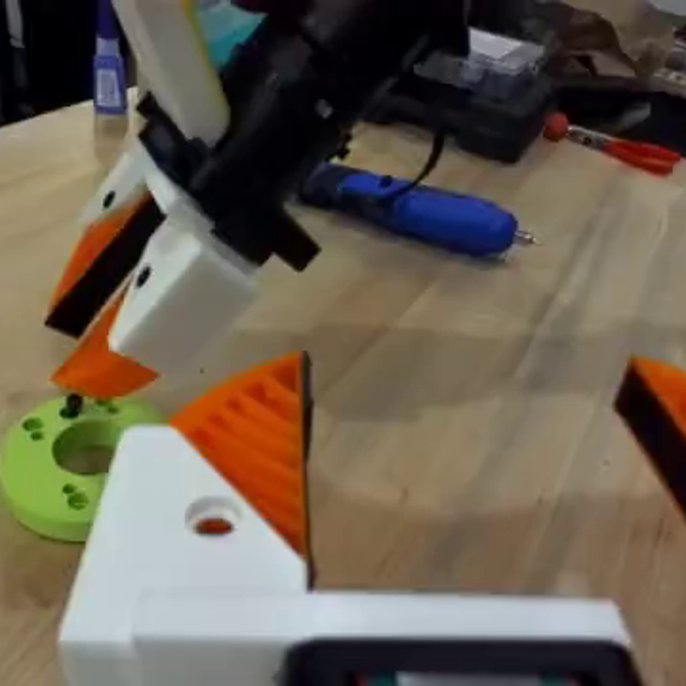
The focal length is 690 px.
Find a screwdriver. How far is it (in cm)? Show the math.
Position in the image: (456, 221)
Opposite edges: (413, 239), (426, 188)
Span in pixels = √((426 − 413)² + (239 − 188)²) = 53 px
Physical span ≈ 4.5 cm
Distance = focal length × physical span ÷ span in pixels = 690 × 4.5 ÷ 53 = 58.6 cm
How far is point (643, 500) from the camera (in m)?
0.399
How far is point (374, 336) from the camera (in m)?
0.493
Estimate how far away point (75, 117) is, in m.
0.735
